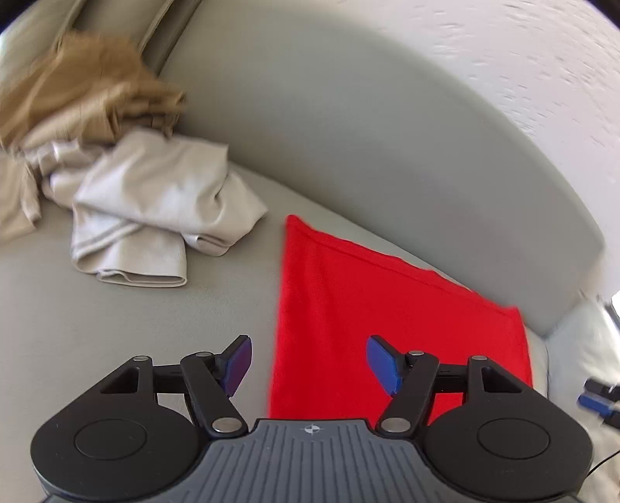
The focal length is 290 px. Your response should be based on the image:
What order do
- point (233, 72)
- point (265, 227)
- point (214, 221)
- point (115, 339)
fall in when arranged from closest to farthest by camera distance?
point (115, 339), point (214, 221), point (265, 227), point (233, 72)

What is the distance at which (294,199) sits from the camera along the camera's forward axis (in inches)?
13.41

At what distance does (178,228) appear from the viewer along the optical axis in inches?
8.70

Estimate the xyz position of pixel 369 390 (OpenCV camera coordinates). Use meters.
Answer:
(0.048, 0.100, 0.227)

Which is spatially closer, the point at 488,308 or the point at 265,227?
the point at 265,227

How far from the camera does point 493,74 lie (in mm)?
338

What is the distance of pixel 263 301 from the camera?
23.8 cm

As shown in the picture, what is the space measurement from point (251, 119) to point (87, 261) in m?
0.292

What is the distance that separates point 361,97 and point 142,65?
325 millimetres

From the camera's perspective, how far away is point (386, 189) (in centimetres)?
37.9

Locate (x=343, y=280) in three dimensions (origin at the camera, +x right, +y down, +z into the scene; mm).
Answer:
(30, 9, 285)

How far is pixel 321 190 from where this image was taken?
1.280 feet

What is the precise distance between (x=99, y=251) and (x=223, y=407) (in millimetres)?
208

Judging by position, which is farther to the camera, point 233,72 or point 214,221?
point 233,72

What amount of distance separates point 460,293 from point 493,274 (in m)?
0.098

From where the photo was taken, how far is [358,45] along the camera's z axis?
12.08 inches

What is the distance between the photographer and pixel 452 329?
314mm

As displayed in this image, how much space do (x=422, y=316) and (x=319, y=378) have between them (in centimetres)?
15.2

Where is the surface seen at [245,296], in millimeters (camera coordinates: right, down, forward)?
(-56, 20, 234)

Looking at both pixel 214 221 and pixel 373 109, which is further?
pixel 373 109

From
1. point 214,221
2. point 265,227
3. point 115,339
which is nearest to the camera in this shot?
point 115,339

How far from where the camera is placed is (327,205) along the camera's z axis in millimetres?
397

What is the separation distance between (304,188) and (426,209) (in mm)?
176
